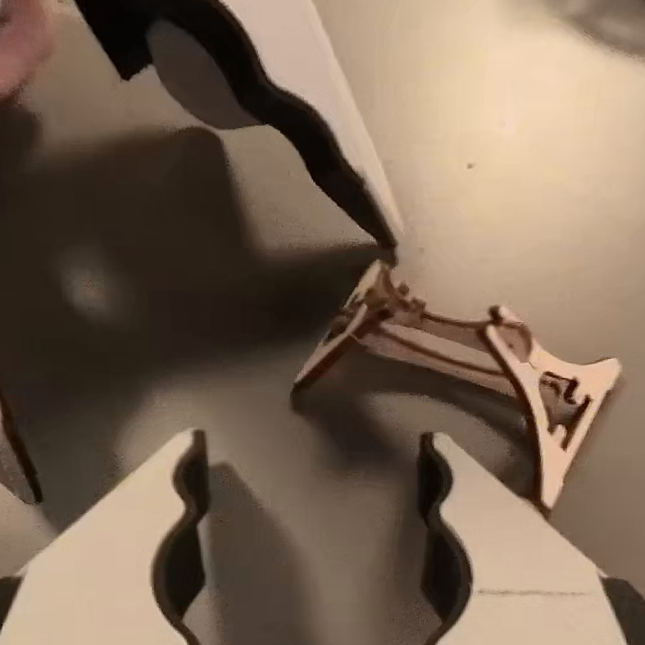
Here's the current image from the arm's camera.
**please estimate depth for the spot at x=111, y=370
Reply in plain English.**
The camera is separated from the spot at x=111, y=370 by 17.1cm.

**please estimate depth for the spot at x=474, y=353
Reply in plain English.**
The camera is separated from the spot at x=474, y=353 by 15.9cm.

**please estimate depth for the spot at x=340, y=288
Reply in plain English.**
The camera is separated from the spot at x=340, y=288 by 18.0cm.

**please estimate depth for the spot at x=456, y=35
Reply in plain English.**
The camera is separated from the spot at x=456, y=35 by 22.6cm.

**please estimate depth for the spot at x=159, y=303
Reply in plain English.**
The camera is separated from the spot at x=159, y=303 by 18.1cm.

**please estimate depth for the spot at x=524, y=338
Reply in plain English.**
The camera is separated from the spot at x=524, y=338 by 14.7cm.

